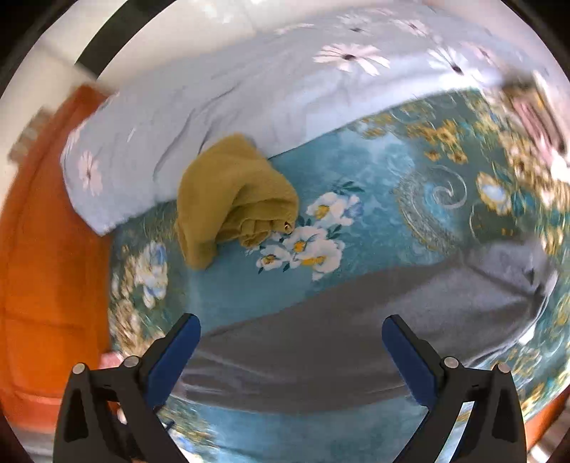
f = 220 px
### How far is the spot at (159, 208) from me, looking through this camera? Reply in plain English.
Its depth is about 61.1 cm.

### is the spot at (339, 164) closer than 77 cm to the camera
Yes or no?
Yes.

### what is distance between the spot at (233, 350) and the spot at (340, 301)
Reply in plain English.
Close to 23.1 cm.

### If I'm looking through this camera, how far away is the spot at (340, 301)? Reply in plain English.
Approximately 33.1 cm.

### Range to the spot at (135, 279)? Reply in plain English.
It's about 58.1 cm away.

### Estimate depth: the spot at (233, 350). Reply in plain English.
Around 38.8 cm.

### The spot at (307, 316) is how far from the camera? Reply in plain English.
It's about 34.8 cm away.

